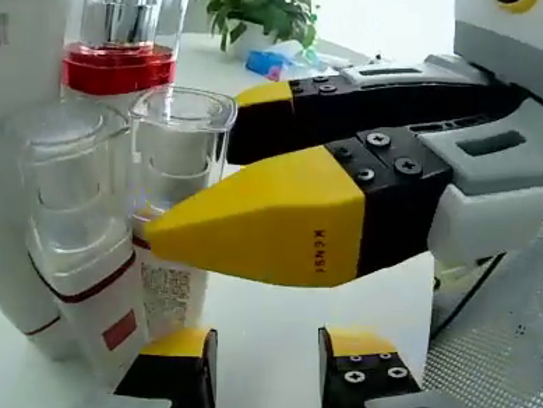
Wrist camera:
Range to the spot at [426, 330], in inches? Maybe 7.4 inches.
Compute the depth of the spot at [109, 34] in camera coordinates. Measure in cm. It's roughly 6.8 centimeters from the lens.
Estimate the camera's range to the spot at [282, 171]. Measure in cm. Around 6.2 centimeters.
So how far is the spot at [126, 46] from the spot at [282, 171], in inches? The distance is about 2.5 inches.
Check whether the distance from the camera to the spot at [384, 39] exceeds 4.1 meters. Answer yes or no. no
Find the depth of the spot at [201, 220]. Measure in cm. The depth is 6.0 centimeters.
